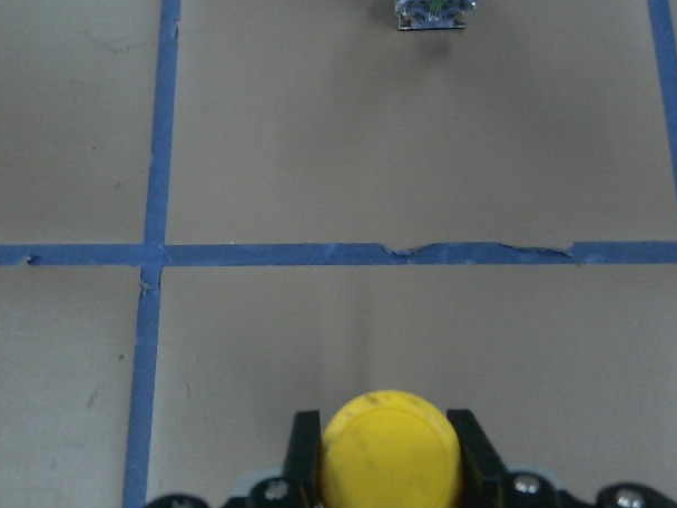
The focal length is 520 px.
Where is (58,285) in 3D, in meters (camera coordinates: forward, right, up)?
(0.239, -0.129, -0.015)

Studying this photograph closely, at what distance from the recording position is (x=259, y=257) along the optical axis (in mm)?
234

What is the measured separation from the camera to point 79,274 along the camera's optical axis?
23.9cm

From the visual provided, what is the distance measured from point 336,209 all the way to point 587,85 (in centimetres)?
12.8

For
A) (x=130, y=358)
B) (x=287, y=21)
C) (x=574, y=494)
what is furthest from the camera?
(x=287, y=21)

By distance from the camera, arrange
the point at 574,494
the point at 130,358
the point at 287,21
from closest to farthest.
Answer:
the point at 574,494
the point at 130,358
the point at 287,21

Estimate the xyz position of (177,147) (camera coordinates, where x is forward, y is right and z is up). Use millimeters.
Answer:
(246, -76, 50)

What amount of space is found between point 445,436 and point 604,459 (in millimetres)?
116

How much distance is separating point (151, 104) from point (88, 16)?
60 millimetres

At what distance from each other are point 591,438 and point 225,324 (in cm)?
16.3

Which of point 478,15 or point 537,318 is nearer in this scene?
point 537,318

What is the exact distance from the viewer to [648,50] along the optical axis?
9.33 inches

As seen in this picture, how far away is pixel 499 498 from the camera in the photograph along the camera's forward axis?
109 mm

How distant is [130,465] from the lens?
22.3 cm

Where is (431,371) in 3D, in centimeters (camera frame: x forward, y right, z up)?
(22.1, 4.0, -5.0)

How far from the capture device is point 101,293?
23.7 centimetres

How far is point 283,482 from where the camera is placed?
0.115m

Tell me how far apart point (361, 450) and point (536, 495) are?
0.144 ft

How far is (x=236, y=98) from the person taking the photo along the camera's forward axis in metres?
0.248

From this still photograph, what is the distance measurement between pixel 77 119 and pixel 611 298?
26.0cm

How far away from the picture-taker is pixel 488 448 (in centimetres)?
13.1

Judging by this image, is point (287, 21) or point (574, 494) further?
point (287, 21)

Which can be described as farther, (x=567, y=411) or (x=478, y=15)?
(x=478, y=15)
